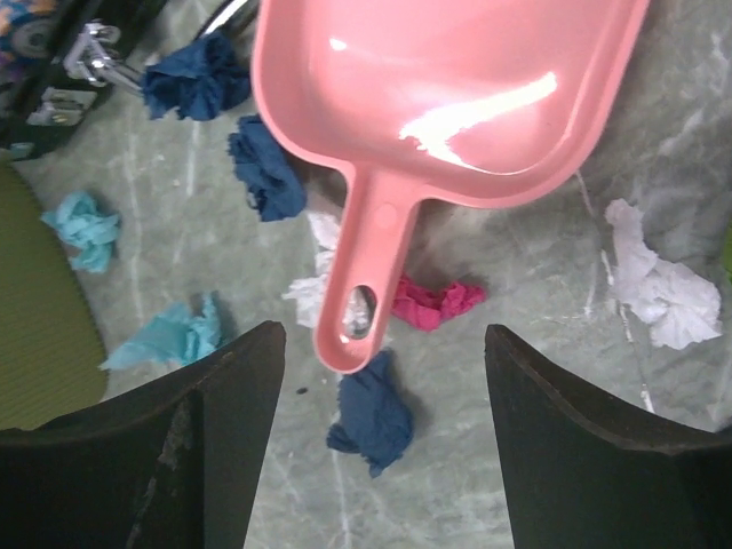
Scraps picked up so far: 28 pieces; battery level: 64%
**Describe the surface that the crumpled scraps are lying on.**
Grey, marble-like surface

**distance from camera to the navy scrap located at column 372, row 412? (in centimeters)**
Looks like 24.2 cm.

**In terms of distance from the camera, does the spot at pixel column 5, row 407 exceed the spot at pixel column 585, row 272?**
Yes

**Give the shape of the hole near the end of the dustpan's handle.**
Oval

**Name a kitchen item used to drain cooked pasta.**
A colander

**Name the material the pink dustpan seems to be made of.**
Shiny plastic

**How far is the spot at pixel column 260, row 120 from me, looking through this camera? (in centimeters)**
About 20.8 cm from the camera.

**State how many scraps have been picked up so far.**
28 pieces have been picked up so far.

